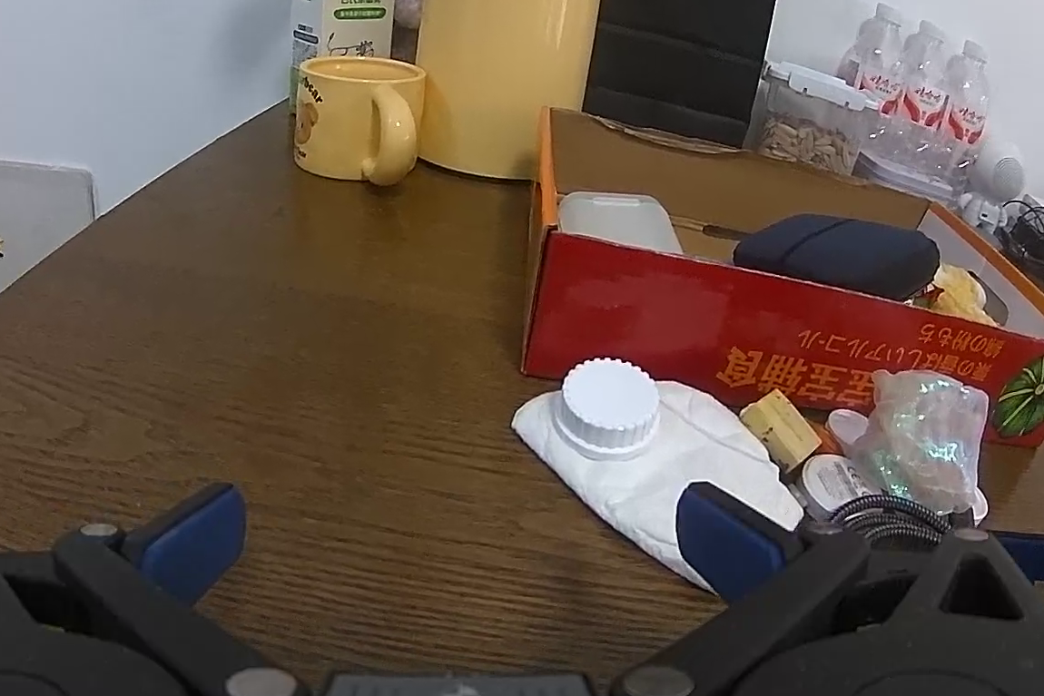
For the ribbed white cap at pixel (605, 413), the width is 3.8cm.
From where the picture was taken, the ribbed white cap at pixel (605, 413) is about 23.9cm away.
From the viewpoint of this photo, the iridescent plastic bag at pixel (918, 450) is 21.4cm away.
